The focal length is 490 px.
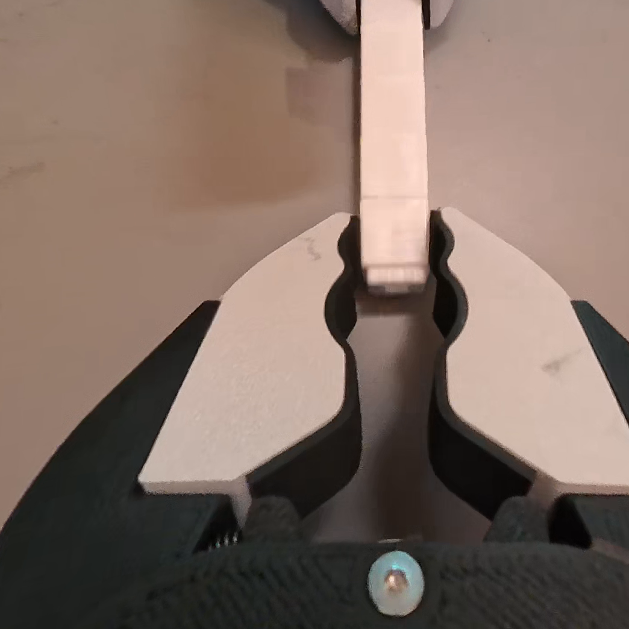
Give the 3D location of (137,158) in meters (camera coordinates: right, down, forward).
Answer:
(-0.056, -0.054, 0.167)

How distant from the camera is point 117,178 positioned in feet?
0.55

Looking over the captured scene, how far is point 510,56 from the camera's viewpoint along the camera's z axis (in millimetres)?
154

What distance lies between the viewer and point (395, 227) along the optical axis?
134 mm

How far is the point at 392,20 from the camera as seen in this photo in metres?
0.14

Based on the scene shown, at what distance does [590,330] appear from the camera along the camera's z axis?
0.267 feet

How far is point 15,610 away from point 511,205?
0.14 metres

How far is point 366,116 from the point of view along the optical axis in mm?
140

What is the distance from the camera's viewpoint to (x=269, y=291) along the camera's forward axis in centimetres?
9.9

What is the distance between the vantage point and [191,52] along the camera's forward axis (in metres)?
0.17

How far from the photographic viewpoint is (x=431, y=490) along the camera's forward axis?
14.0cm

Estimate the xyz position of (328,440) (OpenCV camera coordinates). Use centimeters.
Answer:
(0.3, 1.7, 7.3)

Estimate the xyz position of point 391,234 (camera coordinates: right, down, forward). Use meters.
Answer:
(0.023, -0.024, 0.134)
